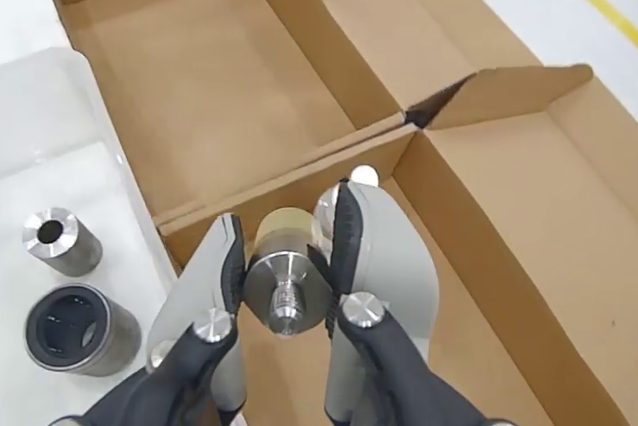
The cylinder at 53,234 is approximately 4 cm in width.
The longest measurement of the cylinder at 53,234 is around 6 cm.
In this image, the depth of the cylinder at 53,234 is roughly 29 cm.
